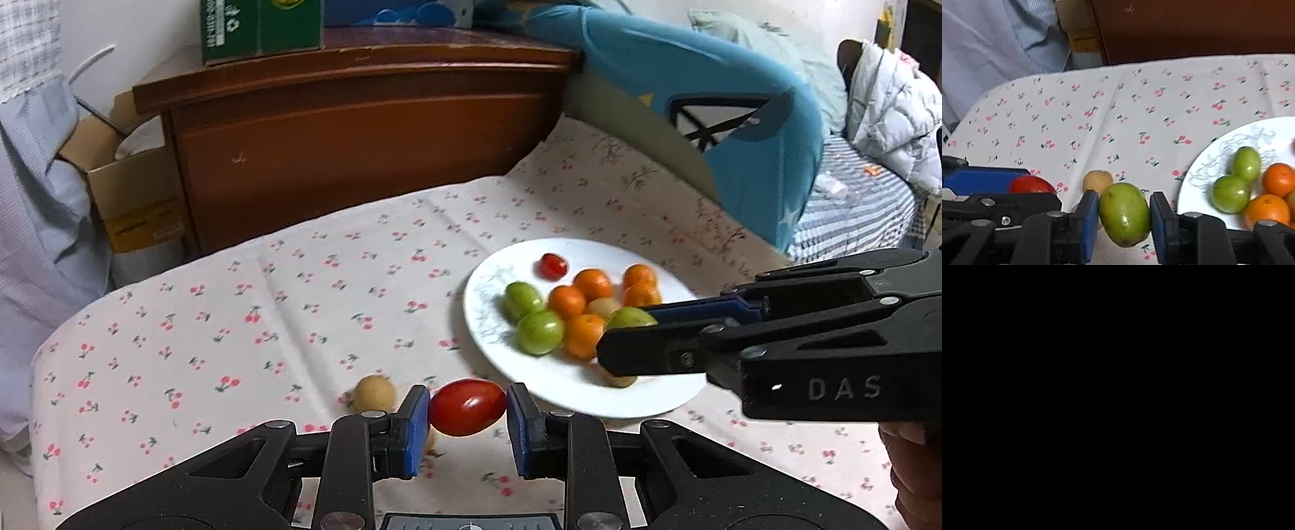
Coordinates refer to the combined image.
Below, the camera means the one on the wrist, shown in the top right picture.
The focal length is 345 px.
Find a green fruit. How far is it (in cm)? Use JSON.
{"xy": [1125, 220], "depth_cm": 12.6}
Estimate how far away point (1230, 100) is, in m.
0.38
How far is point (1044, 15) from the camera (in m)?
0.68
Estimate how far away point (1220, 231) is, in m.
0.09
